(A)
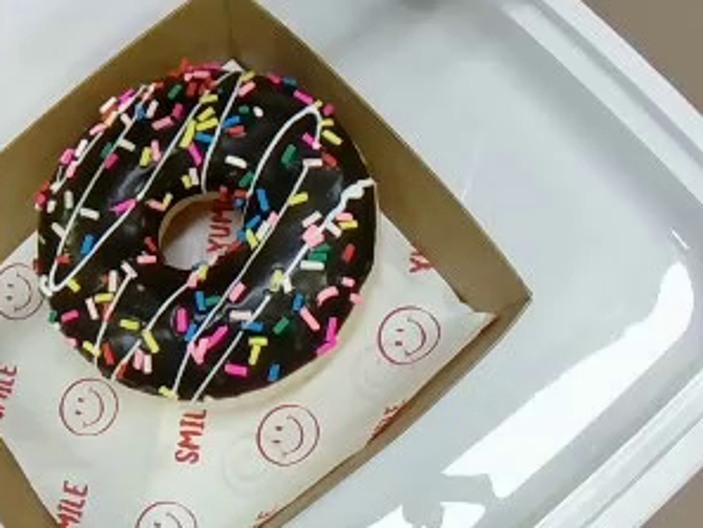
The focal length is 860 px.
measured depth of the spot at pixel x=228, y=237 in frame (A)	25 centimeters
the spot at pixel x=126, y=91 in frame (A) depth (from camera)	25 centimeters
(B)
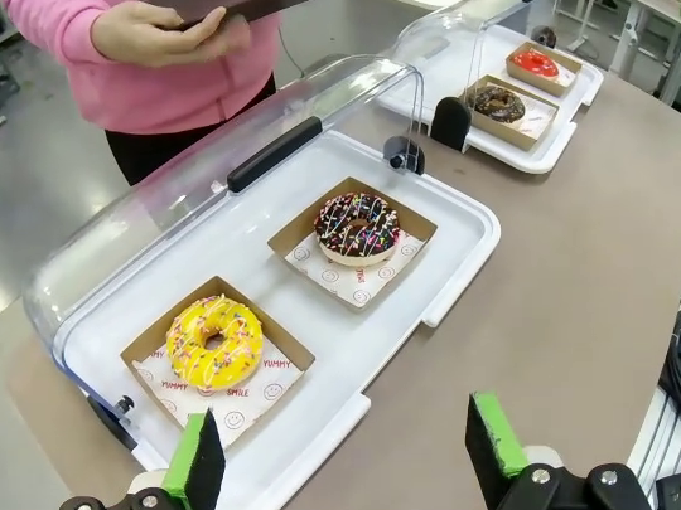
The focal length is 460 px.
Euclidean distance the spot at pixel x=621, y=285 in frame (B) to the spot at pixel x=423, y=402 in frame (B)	31 centimeters
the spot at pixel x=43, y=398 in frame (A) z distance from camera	25 centimeters
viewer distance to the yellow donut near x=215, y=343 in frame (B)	43 centimeters
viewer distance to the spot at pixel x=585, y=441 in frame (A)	23 centimeters
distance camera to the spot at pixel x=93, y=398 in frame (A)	25 centimeters
